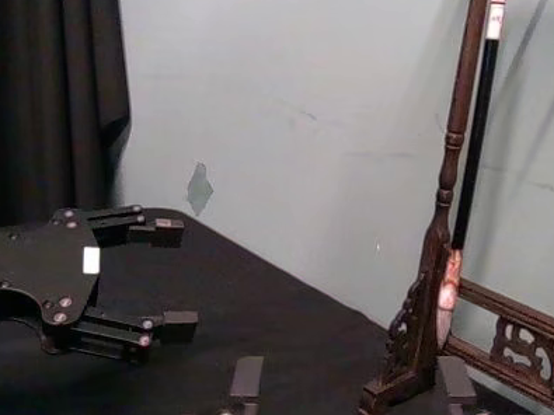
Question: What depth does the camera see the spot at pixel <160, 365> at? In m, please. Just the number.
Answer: 0.449

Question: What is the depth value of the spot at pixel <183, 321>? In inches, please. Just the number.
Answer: 11.8

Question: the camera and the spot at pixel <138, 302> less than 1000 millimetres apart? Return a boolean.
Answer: true

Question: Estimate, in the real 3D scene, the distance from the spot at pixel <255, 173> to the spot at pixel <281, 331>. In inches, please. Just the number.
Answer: 8.8

